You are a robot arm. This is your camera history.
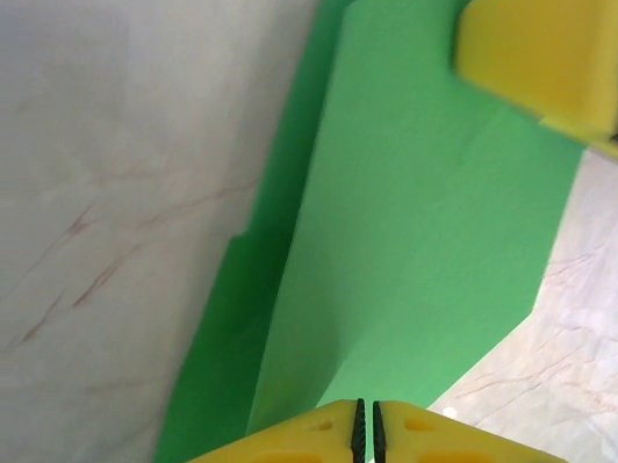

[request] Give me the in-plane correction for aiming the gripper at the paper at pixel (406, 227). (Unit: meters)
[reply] right by 0.008 / up by 0.033
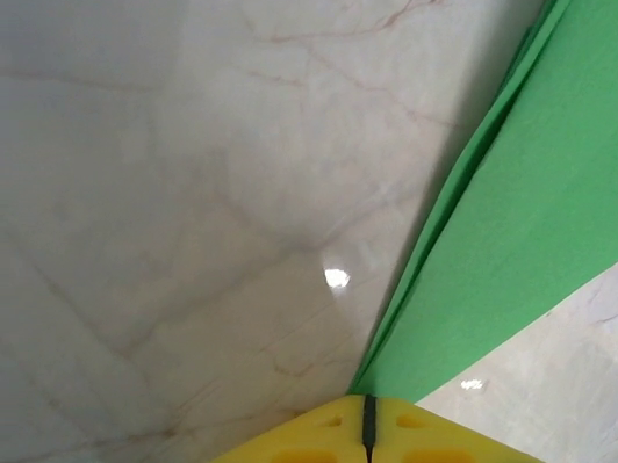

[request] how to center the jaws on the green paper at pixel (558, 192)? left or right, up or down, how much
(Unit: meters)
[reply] right by 0.041 / up by 0.041
